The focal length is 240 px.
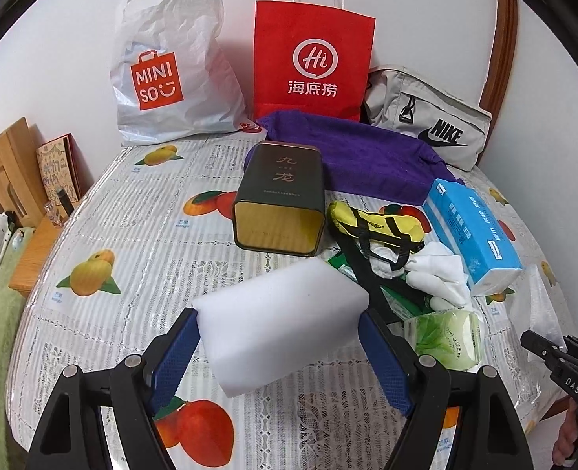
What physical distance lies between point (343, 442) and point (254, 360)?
0.115 m

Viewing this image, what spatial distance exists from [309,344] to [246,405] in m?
0.093

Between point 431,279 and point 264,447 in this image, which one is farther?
point 431,279

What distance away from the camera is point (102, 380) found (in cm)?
5.2

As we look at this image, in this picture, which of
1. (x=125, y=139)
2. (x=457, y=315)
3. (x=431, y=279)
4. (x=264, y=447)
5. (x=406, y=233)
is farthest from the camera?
(x=125, y=139)

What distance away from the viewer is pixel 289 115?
1.418 feet

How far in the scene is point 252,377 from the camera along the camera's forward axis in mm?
95

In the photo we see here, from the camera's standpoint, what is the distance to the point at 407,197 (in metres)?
0.320

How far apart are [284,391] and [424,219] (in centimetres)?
28.9

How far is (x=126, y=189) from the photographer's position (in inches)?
11.54

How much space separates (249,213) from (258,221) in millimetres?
11

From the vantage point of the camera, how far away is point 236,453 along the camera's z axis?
111 mm

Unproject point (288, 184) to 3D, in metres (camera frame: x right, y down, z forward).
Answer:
(0.000, -0.046, 0.215)

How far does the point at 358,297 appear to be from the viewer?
103 mm

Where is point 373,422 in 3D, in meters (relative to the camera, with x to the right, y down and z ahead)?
(0.066, 0.139, 0.133)

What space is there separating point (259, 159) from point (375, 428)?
10.59 inches

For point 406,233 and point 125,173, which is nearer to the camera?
point 406,233

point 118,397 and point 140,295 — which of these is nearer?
point 118,397

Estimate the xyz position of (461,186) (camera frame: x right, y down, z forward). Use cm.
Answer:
(24.9, -7.3, 27.8)

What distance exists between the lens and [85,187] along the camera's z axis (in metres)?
0.561

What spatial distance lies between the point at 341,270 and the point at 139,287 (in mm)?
195

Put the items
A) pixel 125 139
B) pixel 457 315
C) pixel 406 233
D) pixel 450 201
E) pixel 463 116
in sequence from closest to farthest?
pixel 457 315
pixel 406 233
pixel 450 201
pixel 125 139
pixel 463 116

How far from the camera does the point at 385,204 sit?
0.318 metres
